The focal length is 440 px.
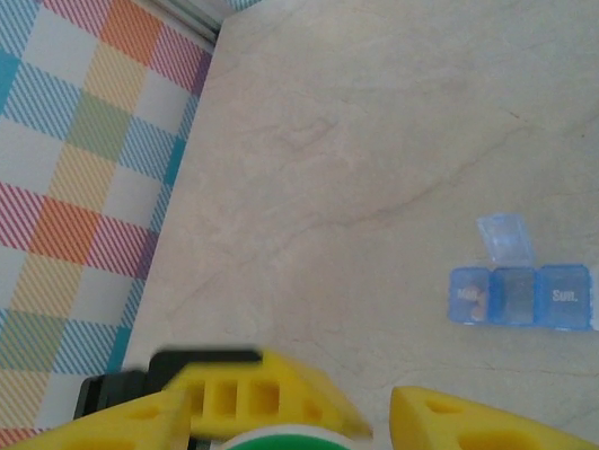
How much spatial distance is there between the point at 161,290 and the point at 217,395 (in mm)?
547

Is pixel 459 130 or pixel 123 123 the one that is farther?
pixel 123 123

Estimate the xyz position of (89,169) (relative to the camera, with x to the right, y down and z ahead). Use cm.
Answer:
(-33.4, -8.8, 68.9)

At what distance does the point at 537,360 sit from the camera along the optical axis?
0.965 ft

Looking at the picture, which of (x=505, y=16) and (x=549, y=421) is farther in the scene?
(x=505, y=16)

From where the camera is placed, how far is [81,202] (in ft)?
2.237

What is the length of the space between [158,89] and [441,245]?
1.953 feet

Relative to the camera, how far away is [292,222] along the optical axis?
495 millimetres

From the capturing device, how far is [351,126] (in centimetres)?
47.7

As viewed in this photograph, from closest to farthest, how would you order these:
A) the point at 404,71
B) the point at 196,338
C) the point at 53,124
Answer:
the point at 404,71, the point at 196,338, the point at 53,124

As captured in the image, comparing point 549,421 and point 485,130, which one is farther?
point 485,130

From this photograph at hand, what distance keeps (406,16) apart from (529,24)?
0.135 meters

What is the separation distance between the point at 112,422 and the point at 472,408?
0.062 meters

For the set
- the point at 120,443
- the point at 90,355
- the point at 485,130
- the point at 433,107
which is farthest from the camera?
the point at 90,355

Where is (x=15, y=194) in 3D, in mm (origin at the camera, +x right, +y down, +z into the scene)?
(-410, -44, 615)

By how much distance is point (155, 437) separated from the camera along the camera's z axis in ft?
0.238

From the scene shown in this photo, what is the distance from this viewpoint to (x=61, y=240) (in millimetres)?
662

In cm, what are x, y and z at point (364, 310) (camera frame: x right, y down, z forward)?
(5.8, 7.6, 39.5)

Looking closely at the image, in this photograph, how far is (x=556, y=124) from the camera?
0.334 m

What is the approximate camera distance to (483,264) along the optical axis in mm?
338

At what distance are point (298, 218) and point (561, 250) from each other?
0.258m

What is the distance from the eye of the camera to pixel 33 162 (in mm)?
630
